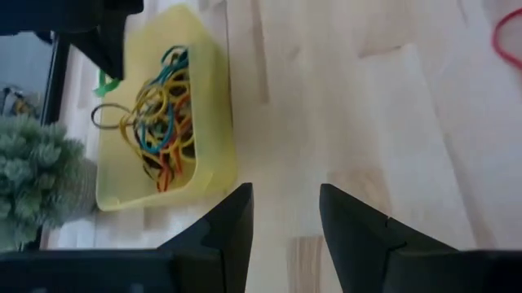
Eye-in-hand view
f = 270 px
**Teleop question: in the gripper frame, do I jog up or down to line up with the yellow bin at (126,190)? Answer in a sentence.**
To aim directly at the yellow bin at (126,190), the end effector must shift, in its own frame, down.

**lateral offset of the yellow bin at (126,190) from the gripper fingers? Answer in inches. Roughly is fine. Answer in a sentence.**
The left-right offset of the yellow bin at (126,190) with respect to the end effector is 6 inches left.

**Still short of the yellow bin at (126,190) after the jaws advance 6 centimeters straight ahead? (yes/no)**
Yes.

